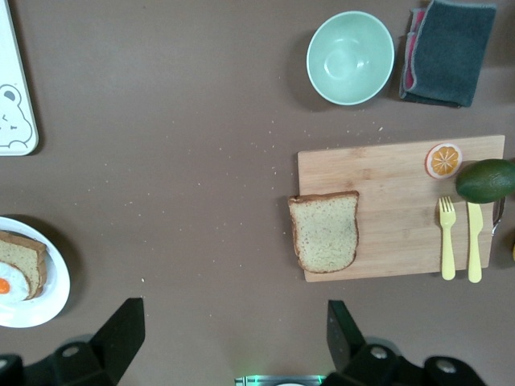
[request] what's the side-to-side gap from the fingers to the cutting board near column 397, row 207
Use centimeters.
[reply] 24.7 cm to the right
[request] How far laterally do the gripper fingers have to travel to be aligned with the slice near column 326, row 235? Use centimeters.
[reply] 12.6 cm to the right
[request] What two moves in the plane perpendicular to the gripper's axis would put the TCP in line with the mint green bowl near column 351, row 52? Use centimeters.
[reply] 14.9 cm to the right and 23.3 cm up
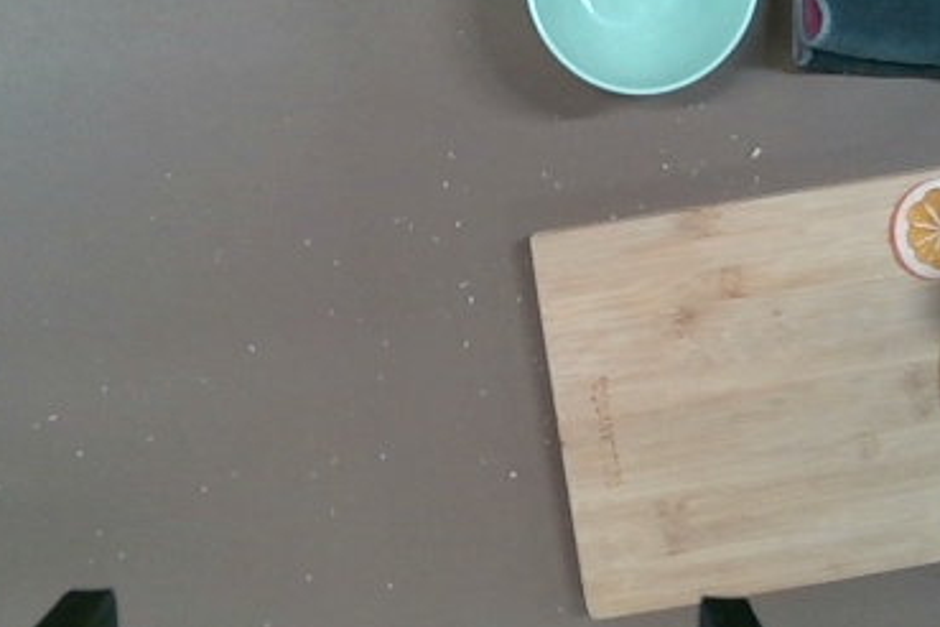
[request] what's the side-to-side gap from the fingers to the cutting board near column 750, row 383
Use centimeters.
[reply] 17.0 cm to the right
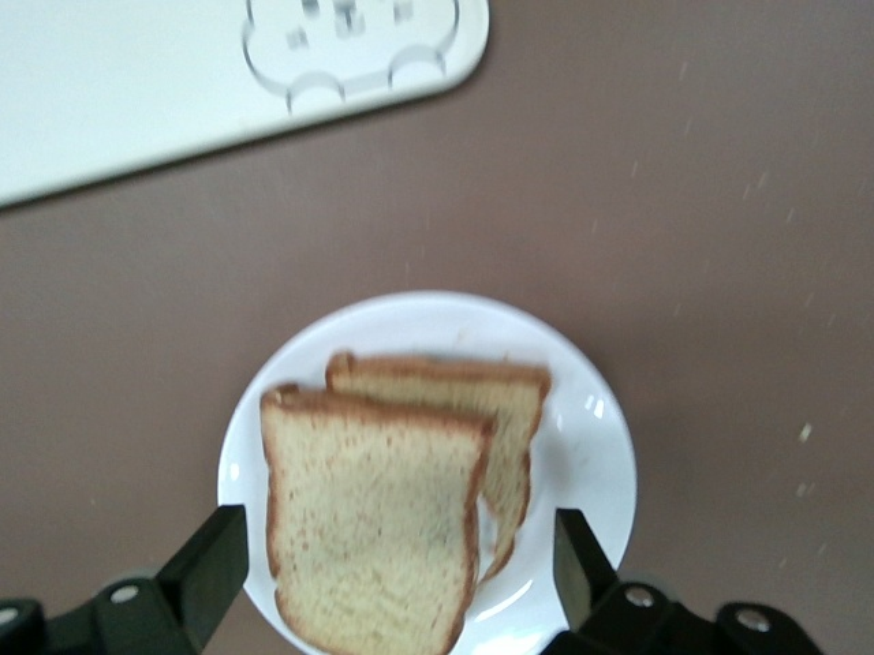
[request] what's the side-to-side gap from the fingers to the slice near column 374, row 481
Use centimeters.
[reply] 1.9 cm to the left
